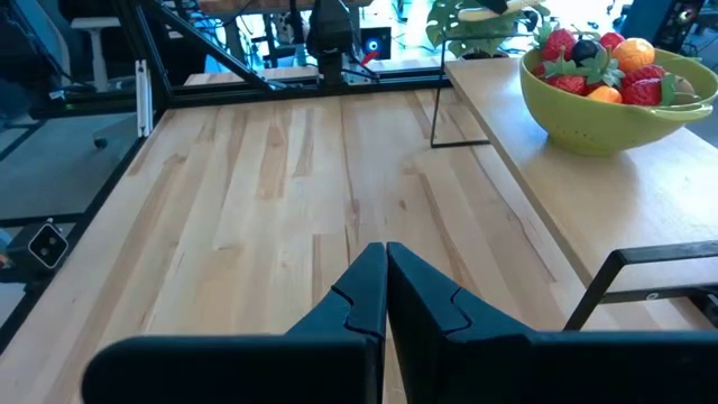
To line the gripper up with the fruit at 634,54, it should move 8 inches to the right and 3 inches up.
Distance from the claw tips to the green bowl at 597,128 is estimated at 10 inches.
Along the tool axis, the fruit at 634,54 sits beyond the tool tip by 9 inches.
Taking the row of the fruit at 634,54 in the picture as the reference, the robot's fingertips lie below it.
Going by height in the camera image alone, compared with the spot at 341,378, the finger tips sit higher.
